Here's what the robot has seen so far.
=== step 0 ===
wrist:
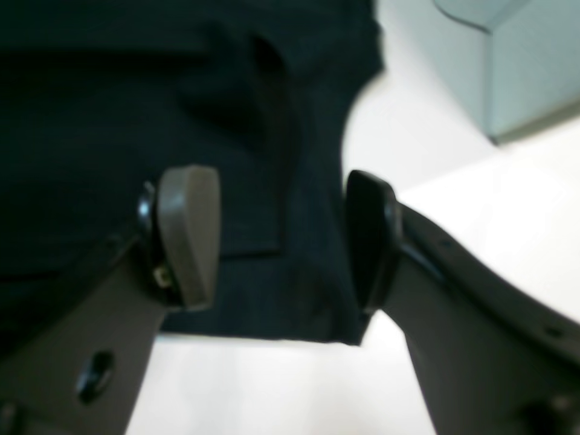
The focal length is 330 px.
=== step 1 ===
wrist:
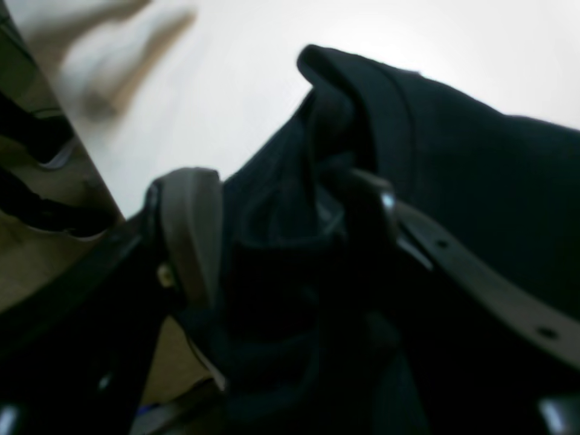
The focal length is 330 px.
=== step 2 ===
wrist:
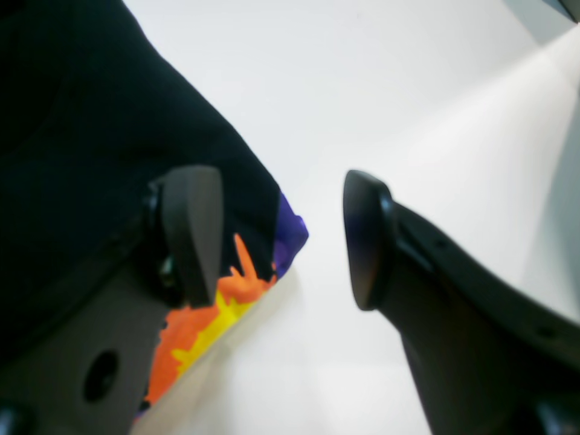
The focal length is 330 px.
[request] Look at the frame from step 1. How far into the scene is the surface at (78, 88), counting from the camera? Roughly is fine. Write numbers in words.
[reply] Twenty-nine centimetres.
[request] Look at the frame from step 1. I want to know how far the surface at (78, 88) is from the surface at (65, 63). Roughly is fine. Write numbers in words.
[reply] Four centimetres.
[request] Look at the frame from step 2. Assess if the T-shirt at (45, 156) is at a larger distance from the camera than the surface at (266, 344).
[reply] No.
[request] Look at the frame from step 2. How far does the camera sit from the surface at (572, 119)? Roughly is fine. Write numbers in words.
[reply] Forty-three centimetres.
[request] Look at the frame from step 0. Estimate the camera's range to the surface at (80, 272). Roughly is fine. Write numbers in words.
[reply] Seven centimetres.
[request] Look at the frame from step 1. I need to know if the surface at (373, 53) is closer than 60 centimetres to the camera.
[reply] Yes.
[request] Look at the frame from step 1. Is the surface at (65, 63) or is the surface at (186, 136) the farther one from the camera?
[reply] The surface at (65, 63).
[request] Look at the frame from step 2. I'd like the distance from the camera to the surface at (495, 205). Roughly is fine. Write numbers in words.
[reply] Thirty-two centimetres.
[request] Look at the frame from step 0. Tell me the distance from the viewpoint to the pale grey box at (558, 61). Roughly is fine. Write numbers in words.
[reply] Twenty-two centimetres.
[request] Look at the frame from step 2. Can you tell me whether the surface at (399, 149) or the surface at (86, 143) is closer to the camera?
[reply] The surface at (86, 143).
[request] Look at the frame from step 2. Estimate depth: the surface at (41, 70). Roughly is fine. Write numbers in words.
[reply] Fifteen centimetres.
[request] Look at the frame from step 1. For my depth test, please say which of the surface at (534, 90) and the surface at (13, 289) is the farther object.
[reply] The surface at (13, 289).
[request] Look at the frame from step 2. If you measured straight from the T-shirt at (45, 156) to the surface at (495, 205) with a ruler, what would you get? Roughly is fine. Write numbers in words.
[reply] Thirty-six centimetres.
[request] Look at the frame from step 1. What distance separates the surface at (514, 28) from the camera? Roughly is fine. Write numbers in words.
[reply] Twenty-four centimetres.
